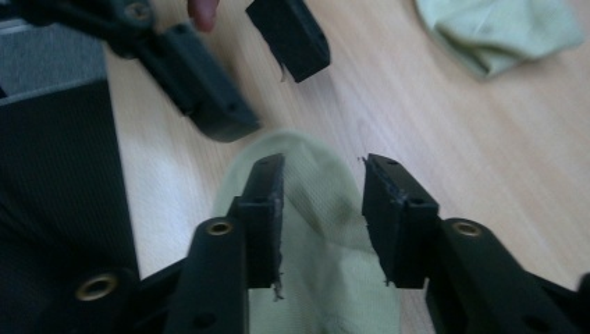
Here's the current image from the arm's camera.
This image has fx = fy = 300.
How far does the surface at (347,128) lie from the point of view of this shot? Reply in plain English. -> Roughly 16.4 centimetres from the viewpoint.
How far does the surface at (479,77) lie from the point of view of this shot? Reply in plain English. -> Roughly 18.1 centimetres from the viewpoint.
How far does the surface at (334,287) lie from the point of view of this shot? Reply in plain English. -> Roughly 13.1 centimetres from the viewpoint.
